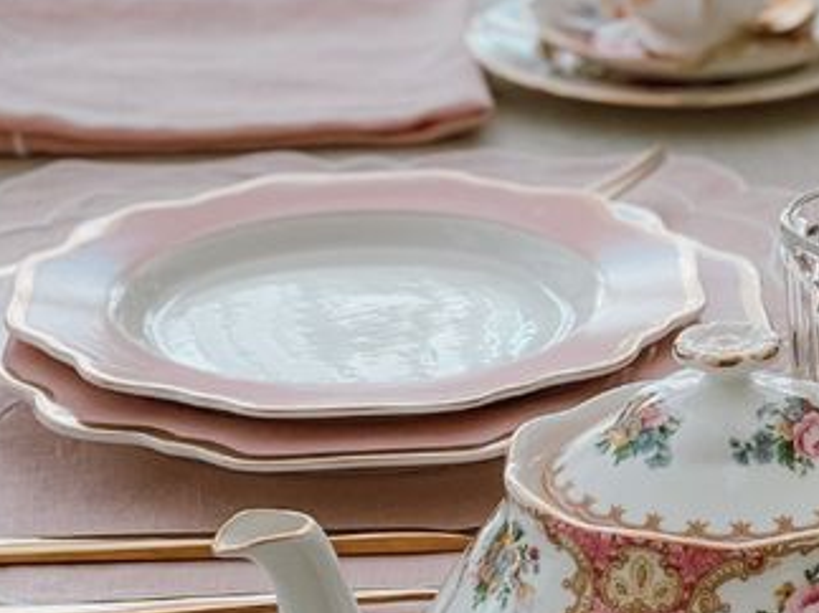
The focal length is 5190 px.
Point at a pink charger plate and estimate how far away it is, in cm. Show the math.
Location: (323, 262)
Edges: (8, 307), (693, 282)
Size in the image = √((693 − 8)² + (307 − 282)²) = 685 px
Real size ≈ 20.8 cm
Depth = focal length × real size ÷ size in the image = 5190 × 20.8 ÷ 685 = 157.6 cm
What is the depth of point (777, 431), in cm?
125.3
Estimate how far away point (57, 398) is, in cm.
148.5
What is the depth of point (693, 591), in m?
1.236
